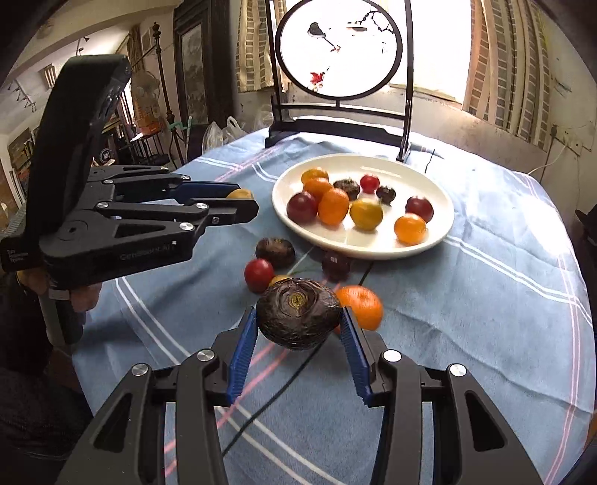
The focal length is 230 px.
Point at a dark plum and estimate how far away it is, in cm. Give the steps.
Pixel: (335, 264)
Edge pixels: (321, 263), (350, 271)
Span in the image = √((350 - 321)² + (271 - 263)²) = 30 px
Real span ≈ 3.0 cm
Distance from the camera = focal length × real span / span in the image = 230 × 3.0 / 30 = 23.0 cm
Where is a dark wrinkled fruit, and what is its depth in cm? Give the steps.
Pixel: (298, 317)
Edge pixels: (261, 294), (331, 330)
Span in the image = √((331 - 261)² + (330 - 294)²) = 79 px
Real span ≈ 4.2 cm
Distance from the camera = focal length × real span / span in the image = 230 × 4.2 / 79 = 12.2 cm
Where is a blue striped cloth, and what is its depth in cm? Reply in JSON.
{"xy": [485, 317], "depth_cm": 17.6}
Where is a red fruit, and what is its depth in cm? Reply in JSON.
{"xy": [259, 275], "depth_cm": 21.8}
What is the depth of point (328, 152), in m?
0.492
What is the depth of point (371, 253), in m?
0.211
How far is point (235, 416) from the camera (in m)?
0.138
